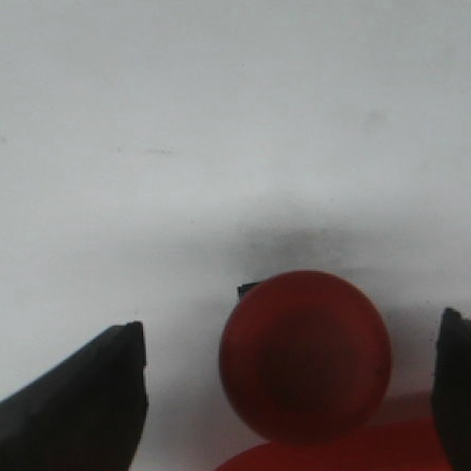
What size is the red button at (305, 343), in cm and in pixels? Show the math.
Real span ≈ 3.7 cm
Edges: (305, 271), (305, 442)
Span in the image = 442 - 271 = 171 px
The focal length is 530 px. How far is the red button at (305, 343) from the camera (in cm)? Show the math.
Depth = focal length * real span / span in the image = 530 * 3.7 / 171 = 11.5 cm
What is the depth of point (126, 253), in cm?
19.1
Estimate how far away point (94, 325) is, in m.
0.187
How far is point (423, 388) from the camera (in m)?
0.192
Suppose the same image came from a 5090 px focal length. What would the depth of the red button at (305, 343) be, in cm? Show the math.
Depth = focal length * real span / span in the image = 5090 * 3.7 / 171 = 110.1 cm
